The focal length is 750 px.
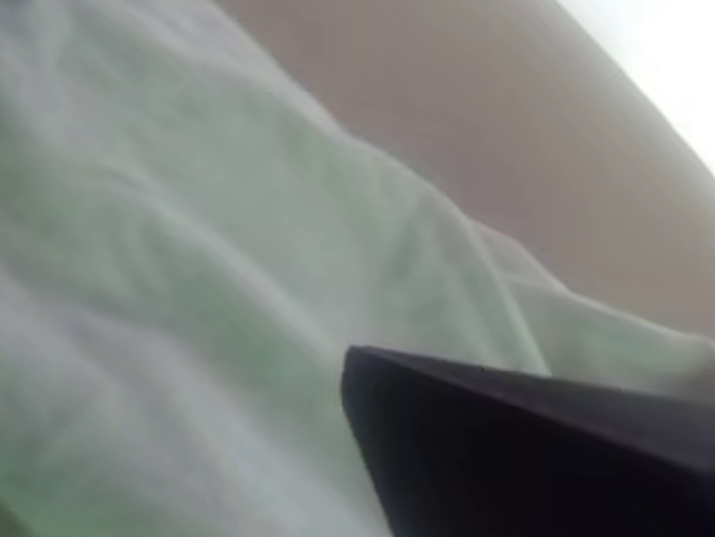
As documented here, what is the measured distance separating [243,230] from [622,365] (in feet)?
0.395

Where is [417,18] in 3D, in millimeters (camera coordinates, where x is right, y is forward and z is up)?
(33, 354, 120)

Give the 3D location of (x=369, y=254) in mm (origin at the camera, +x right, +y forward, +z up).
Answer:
(3, 199, 4)

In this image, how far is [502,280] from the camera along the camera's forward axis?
0.702 feet

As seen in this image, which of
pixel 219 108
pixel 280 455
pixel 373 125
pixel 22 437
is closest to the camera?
pixel 22 437

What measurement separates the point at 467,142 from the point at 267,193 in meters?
0.159

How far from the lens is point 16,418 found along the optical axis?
129 millimetres

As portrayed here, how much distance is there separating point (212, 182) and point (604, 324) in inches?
4.91

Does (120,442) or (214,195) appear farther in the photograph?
(214,195)

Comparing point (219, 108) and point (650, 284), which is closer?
point (219, 108)

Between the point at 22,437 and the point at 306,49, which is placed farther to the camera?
the point at 306,49

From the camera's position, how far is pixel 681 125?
472 mm

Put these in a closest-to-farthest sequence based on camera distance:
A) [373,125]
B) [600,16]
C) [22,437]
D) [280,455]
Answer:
1. [22,437]
2. [280,455]
3. [373,125]
4. [600,16]

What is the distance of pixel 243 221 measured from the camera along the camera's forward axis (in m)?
0.184

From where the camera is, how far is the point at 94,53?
0.183 metres

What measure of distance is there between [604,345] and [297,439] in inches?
4.13

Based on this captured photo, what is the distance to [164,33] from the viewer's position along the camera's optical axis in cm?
19.9

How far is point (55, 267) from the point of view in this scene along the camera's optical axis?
154mm

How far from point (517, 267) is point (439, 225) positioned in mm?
33

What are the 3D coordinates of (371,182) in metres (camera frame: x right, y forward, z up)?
(0.004, 0.209, 0.024)

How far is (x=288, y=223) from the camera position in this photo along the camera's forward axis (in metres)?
0.191

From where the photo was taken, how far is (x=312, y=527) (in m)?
0.148

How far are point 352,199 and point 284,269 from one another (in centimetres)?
3.2
